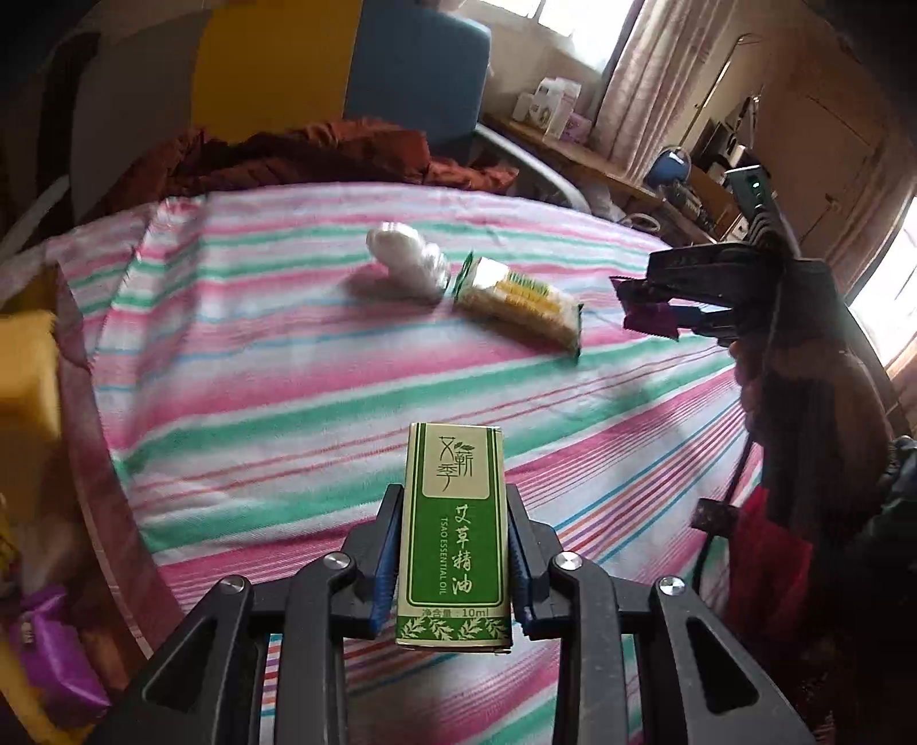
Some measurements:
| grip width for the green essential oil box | 2.9 cm |
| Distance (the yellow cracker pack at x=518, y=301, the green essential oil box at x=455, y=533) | 20.8 cm |
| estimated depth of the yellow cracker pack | 25.9 cm |
